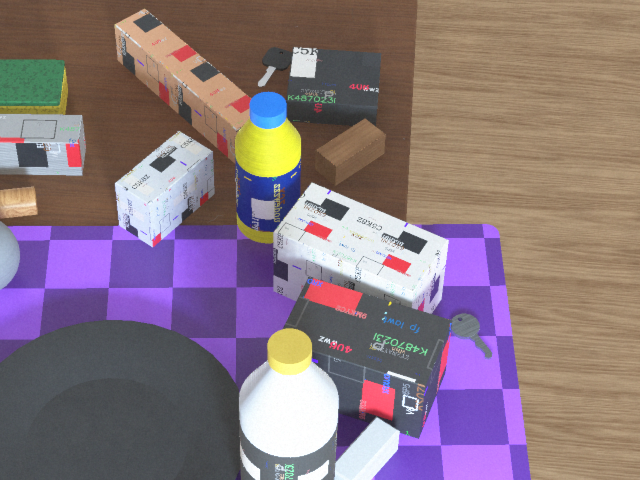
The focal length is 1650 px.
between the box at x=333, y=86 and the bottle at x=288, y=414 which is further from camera The box.
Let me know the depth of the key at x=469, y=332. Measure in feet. 4.5 feet.
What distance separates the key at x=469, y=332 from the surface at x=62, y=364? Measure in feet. 1.1 feet.
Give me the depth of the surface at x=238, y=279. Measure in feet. 4.6 feet.
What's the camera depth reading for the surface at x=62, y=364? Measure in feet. 4.4 feet.
